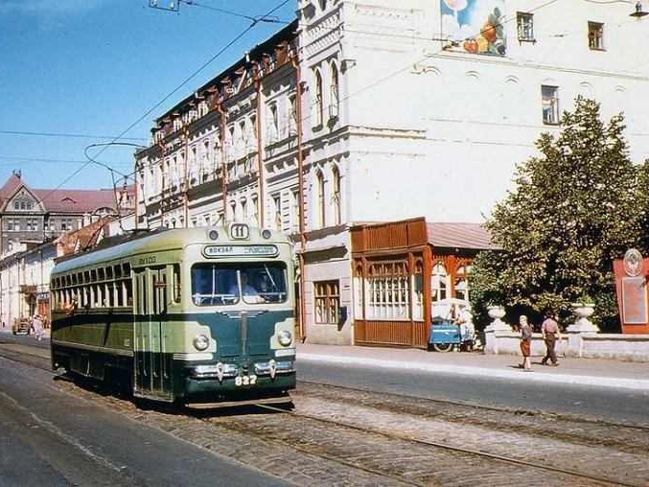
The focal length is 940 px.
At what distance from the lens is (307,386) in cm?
1973

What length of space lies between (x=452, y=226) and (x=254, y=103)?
13298mm

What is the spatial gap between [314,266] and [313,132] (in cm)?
563

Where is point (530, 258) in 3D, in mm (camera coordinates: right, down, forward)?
(6329, 456, 28949)

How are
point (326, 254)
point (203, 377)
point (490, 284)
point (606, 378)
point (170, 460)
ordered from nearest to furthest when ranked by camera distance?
point (170, 460) → point (203, 377) → point (606, 378) → point (490, 284) → point (326, 254)

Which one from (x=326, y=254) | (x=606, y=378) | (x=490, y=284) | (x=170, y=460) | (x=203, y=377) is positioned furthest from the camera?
(x=326, y=254)

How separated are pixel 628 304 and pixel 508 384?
668 centimetres

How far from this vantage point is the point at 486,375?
74.3 ft

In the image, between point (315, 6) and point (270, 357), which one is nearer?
point (270, 357)

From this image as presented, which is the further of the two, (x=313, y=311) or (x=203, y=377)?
(x=313, y=311)

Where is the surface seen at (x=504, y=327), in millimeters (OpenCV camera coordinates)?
(5558, 2587, 29069)

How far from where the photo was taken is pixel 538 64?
40.8 metres

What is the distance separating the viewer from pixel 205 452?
11178mm

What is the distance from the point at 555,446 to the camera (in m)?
11.1

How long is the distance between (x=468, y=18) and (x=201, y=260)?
27.9 m

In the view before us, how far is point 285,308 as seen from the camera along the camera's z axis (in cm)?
1492

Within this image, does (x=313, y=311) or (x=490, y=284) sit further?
(x=313, y=311)

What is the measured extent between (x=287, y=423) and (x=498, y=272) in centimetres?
1791

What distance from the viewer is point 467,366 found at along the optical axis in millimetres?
24009

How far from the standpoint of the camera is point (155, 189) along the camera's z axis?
206 feet

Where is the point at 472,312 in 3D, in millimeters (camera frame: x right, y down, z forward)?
(4967, 2306, 31706)

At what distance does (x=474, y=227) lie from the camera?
37.3 m

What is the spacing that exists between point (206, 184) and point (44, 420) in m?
37.6
